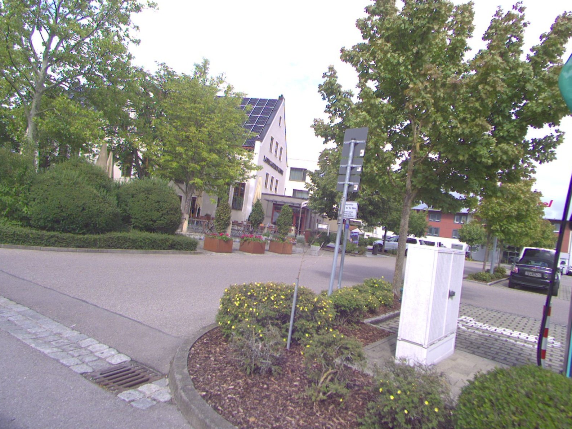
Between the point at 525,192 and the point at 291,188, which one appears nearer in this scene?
the point at 525,192

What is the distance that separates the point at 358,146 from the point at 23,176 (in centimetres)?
871

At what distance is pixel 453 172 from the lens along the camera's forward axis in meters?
8.27

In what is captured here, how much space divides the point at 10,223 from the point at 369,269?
11.9 meters

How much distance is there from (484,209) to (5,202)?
689 inches

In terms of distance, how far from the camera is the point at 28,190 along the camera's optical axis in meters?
9.29

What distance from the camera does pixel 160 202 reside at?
460 inches

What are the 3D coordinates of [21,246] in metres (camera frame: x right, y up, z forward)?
(-6.46, -0.75, 8.79)

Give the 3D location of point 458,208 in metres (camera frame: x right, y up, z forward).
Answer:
(3.85, 0.12, 7.84)

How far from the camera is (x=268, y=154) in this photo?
35.5 meters

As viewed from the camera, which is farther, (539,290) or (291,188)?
(291,188)

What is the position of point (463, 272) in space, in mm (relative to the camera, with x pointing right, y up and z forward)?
(2230, -700, 4398)

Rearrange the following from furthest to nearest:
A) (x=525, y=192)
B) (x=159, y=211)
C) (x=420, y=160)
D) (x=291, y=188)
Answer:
(x=291, y=188) → (x=525, y=192) → (x=159, y=211) → (x=420, y=160)

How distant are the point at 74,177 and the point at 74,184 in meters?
0.22

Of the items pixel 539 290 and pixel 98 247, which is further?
pixel 539 290

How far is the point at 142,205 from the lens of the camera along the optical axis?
11287mm

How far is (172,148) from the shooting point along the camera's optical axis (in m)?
18.6

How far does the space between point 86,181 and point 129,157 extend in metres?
19.7

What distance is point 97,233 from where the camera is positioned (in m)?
10.2

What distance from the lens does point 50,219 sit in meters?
9.12

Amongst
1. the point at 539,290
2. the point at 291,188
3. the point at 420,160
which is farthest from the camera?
the point at 291,188

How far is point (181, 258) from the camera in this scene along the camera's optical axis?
1087 centimetres

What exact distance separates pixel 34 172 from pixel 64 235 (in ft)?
5.98
